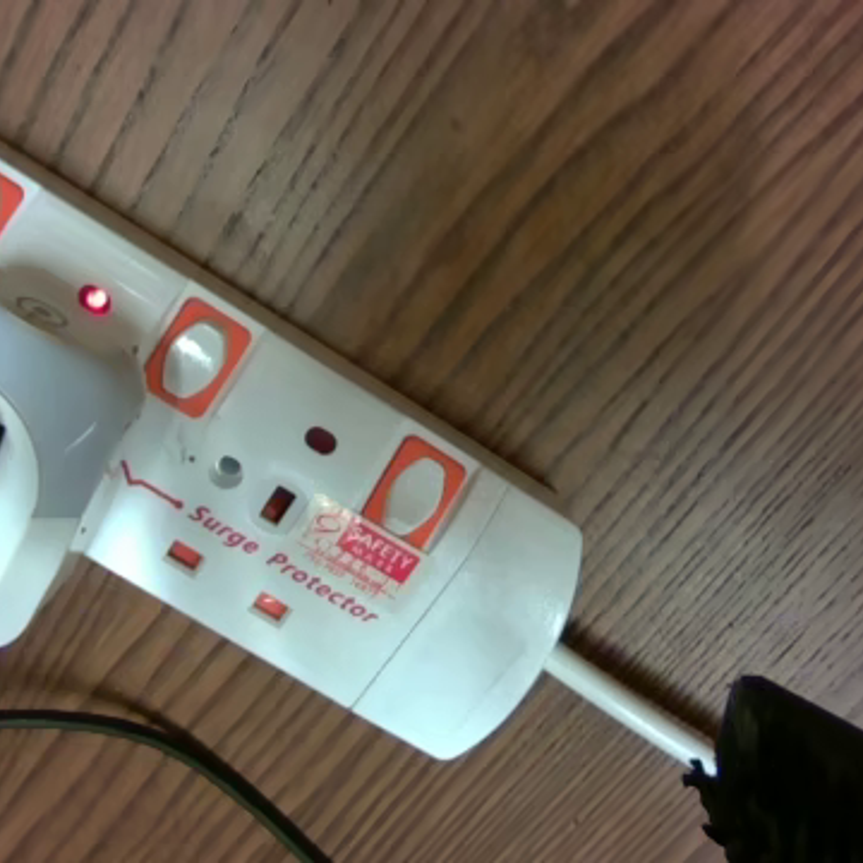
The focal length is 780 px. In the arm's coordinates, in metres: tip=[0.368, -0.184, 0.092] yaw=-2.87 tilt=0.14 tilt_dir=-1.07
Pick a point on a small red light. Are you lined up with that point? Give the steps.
Small red light: at (94, 296)
Spot straight below the gripper: (358, 494)
Offset right in the picture: about -0.055 m
Offset up in the picture: about 0.041 m
Picture right, in the arm's axes = (cos(yaw), sin(yaw)) = (cos(-2.87), sin(-2.87)) = (-0.963, -0.268)
Picture up, in the arm's axes = (-sin(yaw), cos(yaw)) = (0.268, -0.963)
Move = offset right * picture right + offset up * picture up = -0.055 * (-0.963, -0.268) + 0.041 * (0.268, -0.963) = (0.064, -0.025) m
Goal = tip + move = (0.368, -0.184) + (0.064, -0.025) = (0.432, -0.209) m
Distance to move = sqrt(0.064^2 + (-0.025)^2) = 0.069 m
Lined up (within 0.02 m)? 0.069 >= 0.02, so no
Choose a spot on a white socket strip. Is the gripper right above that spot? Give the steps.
White socket strip: at (300, 511)
Spot straight below the gripper: (358, 494)
Offset right in the picture: about -0.012 m
Offset up in the picture: about -0.004 m
Picture right, in the arm's axes = (cos(yaw), sin(yaw)) = (cos(-2.87), sin(-2.87)) = (-0.963, -0.268)
Picture up, in the arm's axes = (-sin(yaw), cos(yaw)) = (0.268, -0.963)
Move = offset right * picture right + offset up * picture up = -0.012 * (-0.963, -0.268) + (-0.004) * (0.268, -0.963) = (0.010, 0.007) m
Goal = tip + move = (0.368, -0.184) + (0.010, 0.007) = (0.378, -0.177) m
Distance to move = sqrt(0.010^2 + 0.007^2) = 0.012 m
Lined up (within 0.02 m)? 0.012 < 0.02, so yes
